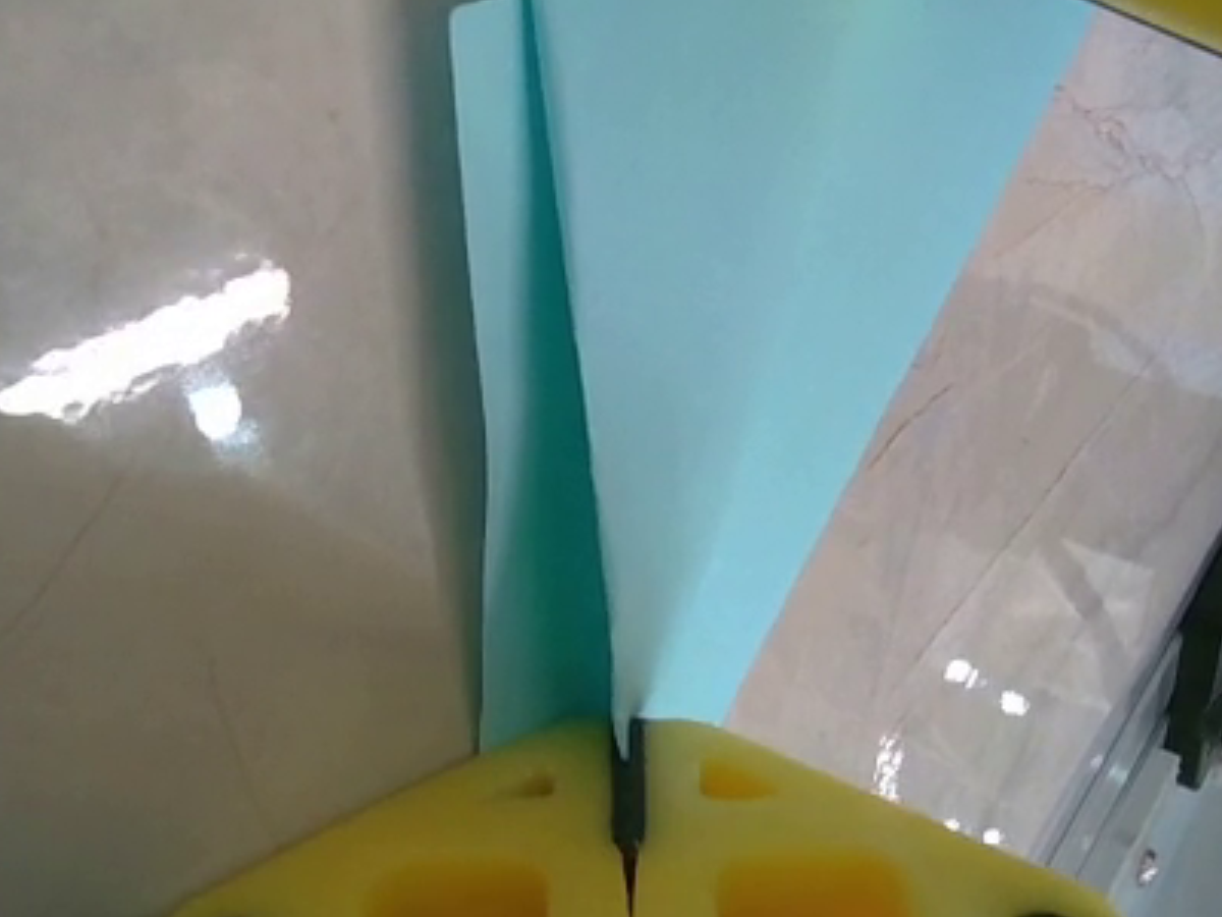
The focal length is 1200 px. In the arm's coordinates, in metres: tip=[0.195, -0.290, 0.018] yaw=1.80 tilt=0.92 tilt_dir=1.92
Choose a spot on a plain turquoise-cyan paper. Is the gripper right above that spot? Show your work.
Plain turquoise-cyan paper: at (798, 87)
Going straight down, the gripper lands at: (592, 767)
Error right in the image: about 0.021 m
Error up in the image: about 0.052 m
Image right, in the arm's axes = (cos(yaw), sin(yaw)) = (cos(1.80), sin(1.80)) = (-0.227, 0.974)
Image up, in the arm's axes = (-sin(yaw), cos(yaw)) = (-0.974, -0.227)
Move = error right * image right + error up * image up = 0.021 * (-0.227, 0.974) + 0.052 * (-0.974, -0.227) = (-0.055, 0.009) m
New position = tip + move = (0.195, -0.290) + (-0.055, 0.009) = (0.140, -0.281) m
Length of the move = sqrt((-0.055)^2 + 0.009^2) = 0.056 m
Lined up (within 0.02 m)? 0.056 >= 0.02, so no
